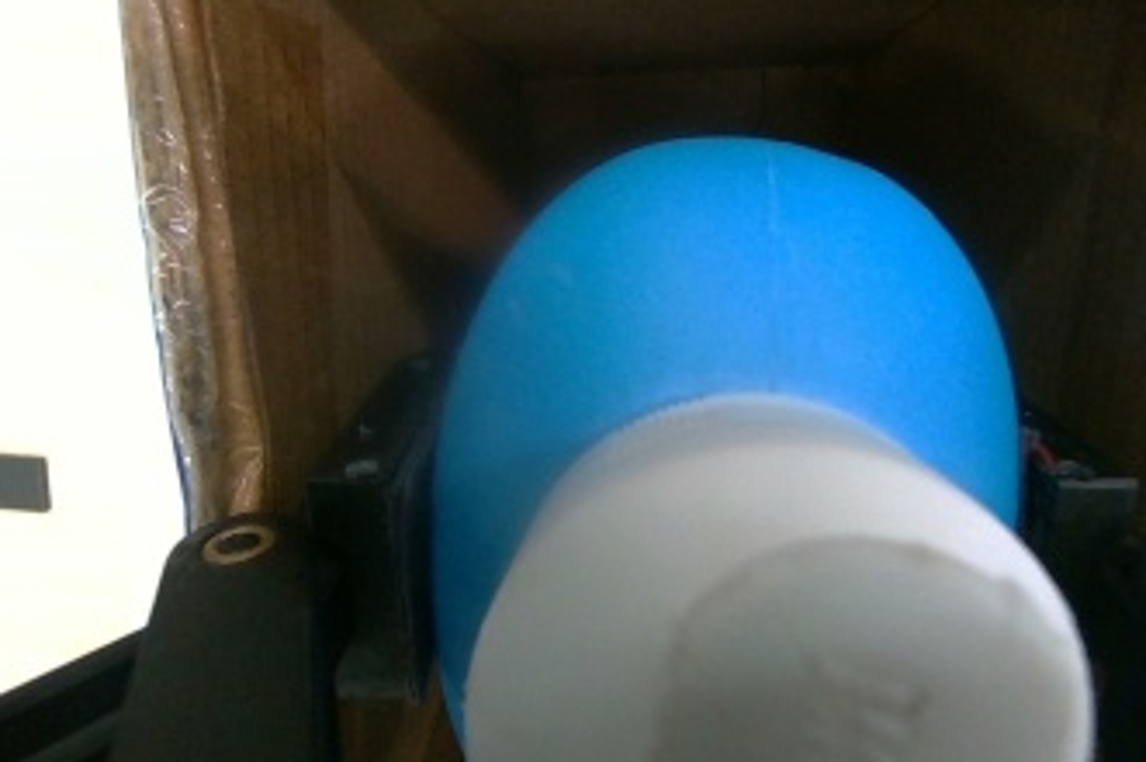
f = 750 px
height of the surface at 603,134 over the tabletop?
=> 0.0 centimetres
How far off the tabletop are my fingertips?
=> 12.3 centimetres
